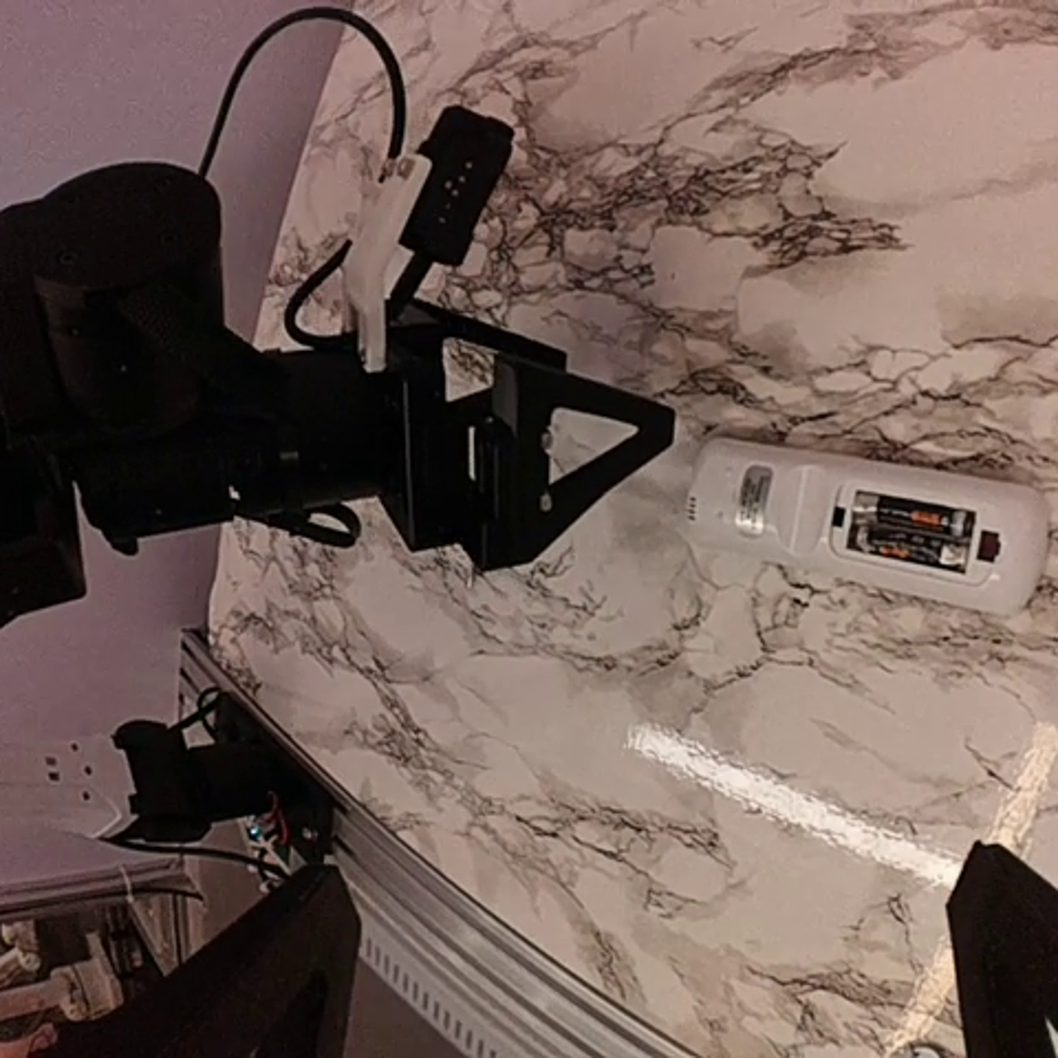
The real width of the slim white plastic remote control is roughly 42 mm.
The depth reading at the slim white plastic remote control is 245 mm.
